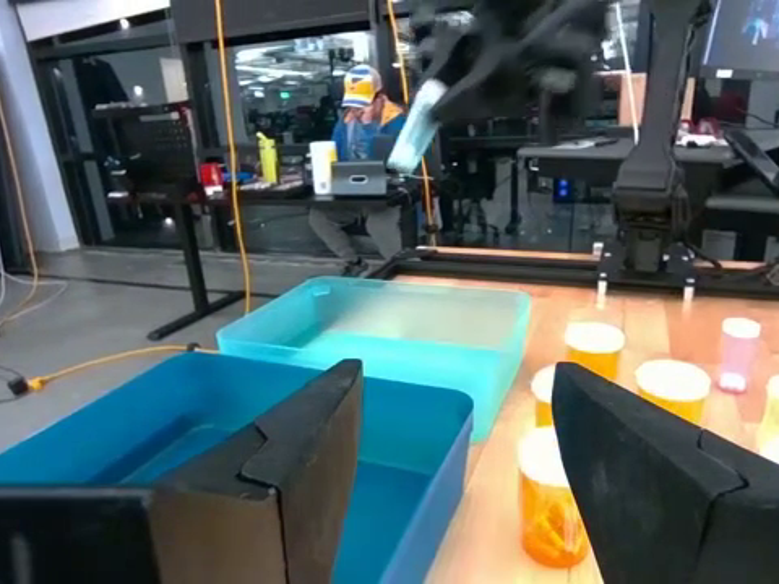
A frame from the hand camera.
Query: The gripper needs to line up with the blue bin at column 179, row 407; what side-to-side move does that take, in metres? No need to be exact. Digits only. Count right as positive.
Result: -0.21
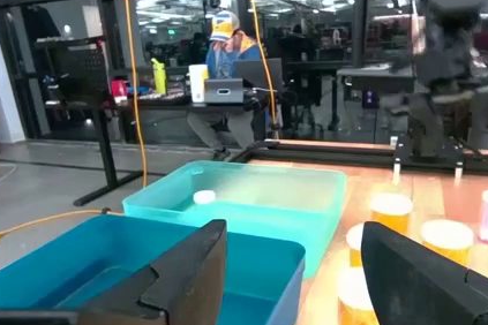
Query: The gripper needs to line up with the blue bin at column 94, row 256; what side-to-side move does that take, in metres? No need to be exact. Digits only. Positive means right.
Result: -0.21
